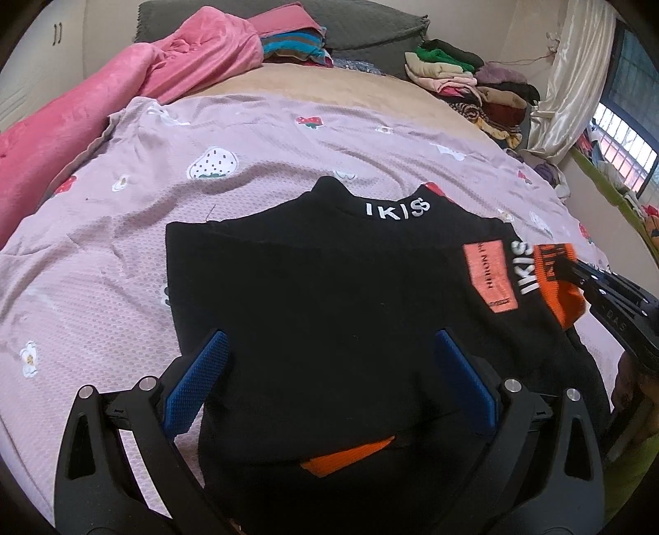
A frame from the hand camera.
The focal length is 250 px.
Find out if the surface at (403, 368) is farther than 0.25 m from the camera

No

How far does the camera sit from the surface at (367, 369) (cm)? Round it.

14 cm

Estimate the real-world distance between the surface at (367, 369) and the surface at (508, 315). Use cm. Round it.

13 cm

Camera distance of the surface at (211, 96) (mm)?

410 mm

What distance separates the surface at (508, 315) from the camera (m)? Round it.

0.17 m

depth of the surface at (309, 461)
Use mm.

97 mm

